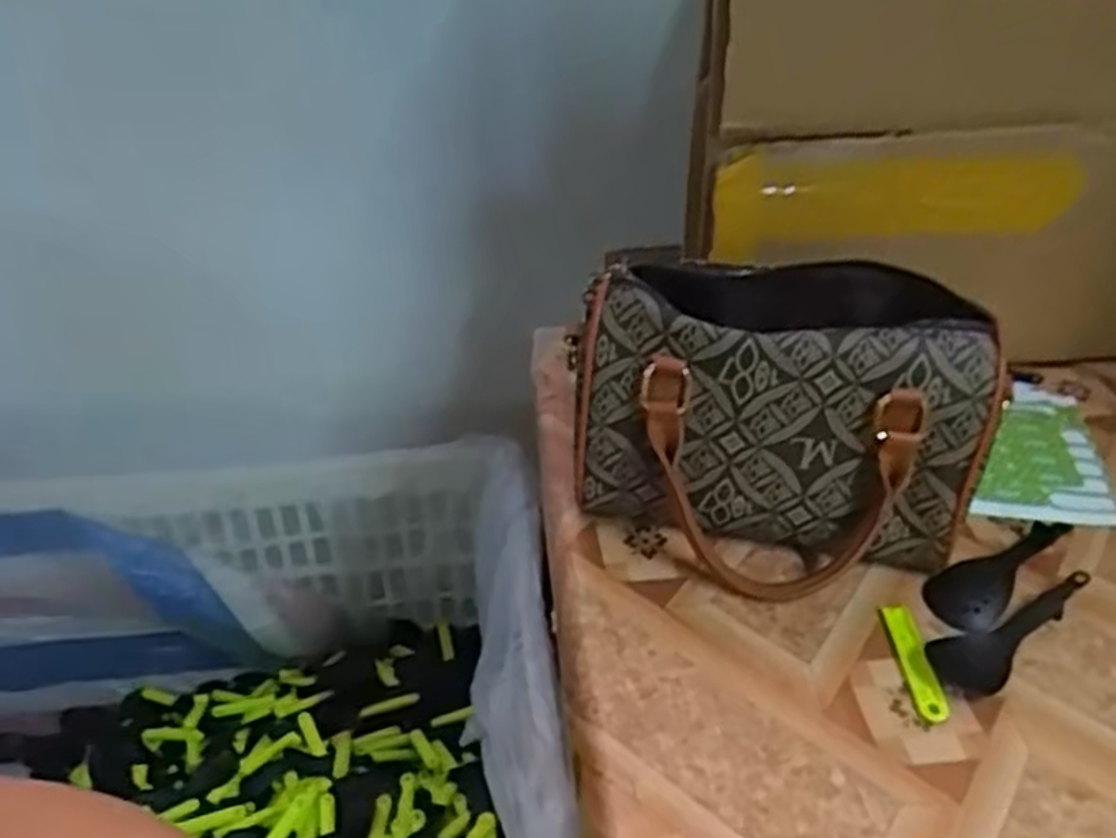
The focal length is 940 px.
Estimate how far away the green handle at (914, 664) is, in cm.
51.2
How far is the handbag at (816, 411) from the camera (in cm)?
54.4
